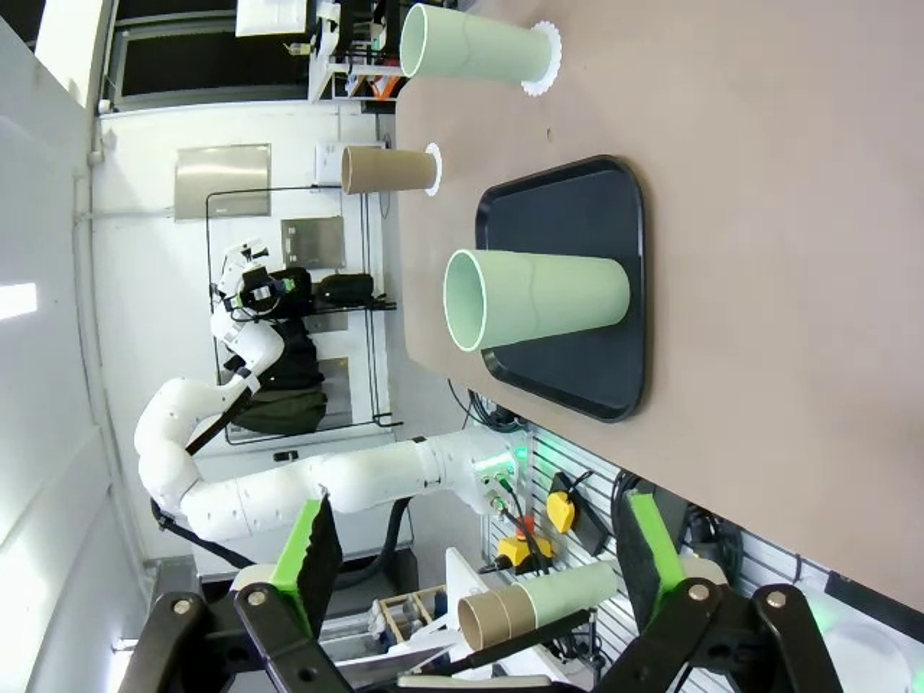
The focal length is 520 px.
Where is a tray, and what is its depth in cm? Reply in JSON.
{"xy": [579, 208], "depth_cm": 53.0}
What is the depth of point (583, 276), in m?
0.45
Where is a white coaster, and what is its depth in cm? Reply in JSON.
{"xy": [537, 87], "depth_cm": 56.1}
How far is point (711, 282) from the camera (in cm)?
38.5
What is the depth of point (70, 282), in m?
3.14
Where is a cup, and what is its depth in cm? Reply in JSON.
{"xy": [506, 296], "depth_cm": 41.0}
